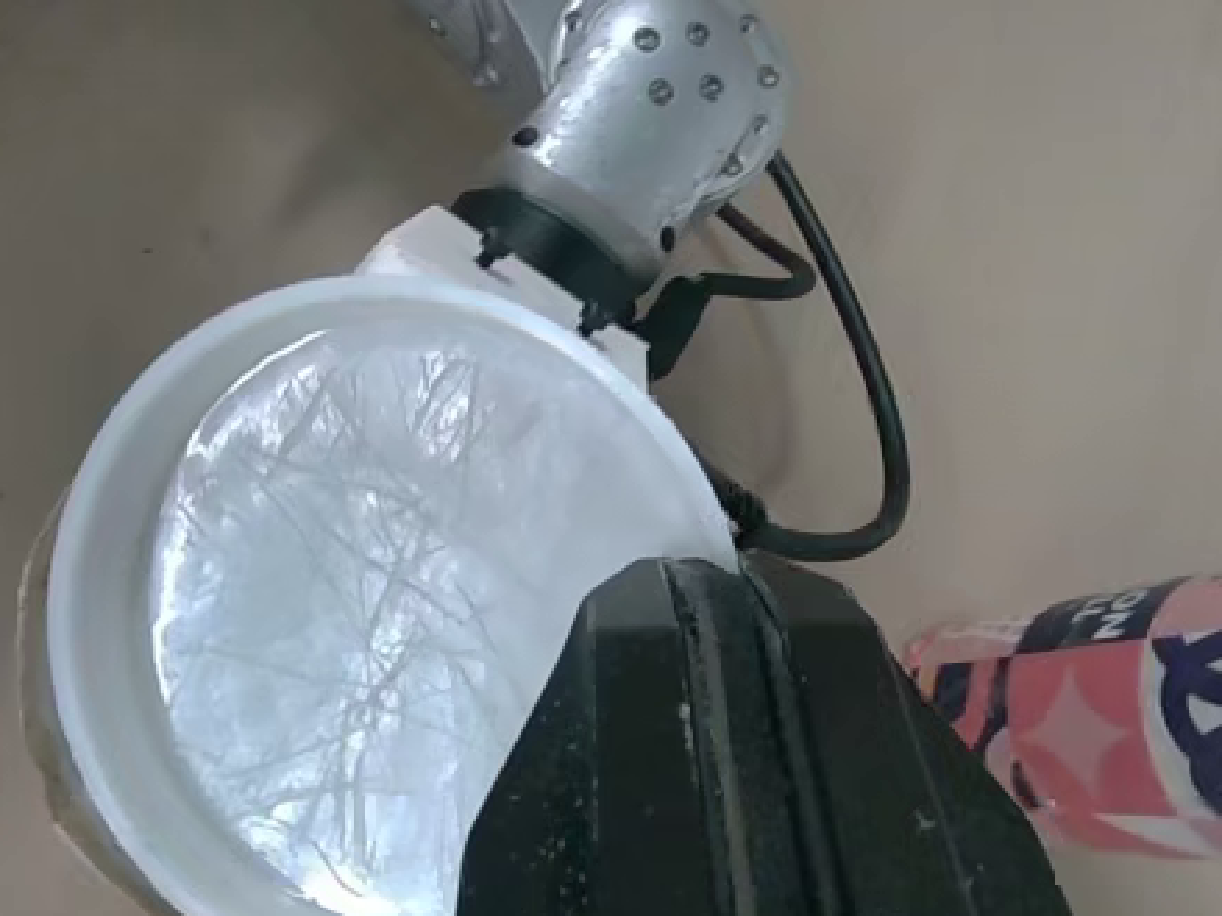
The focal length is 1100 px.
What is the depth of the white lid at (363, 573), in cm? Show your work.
True size ≈ 6.5 cm
Endpoints: (152, 881), (539, 319)
Apparent size = sqrt((539 - 152)^2 + (881 - 319)^2) = 682 px
Depth = focal length * true size / apparent size = 1100 * 6.5 / 682 = 10.5 cm
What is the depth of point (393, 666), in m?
0.11
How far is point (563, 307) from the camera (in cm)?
21.9
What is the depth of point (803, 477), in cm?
32.0
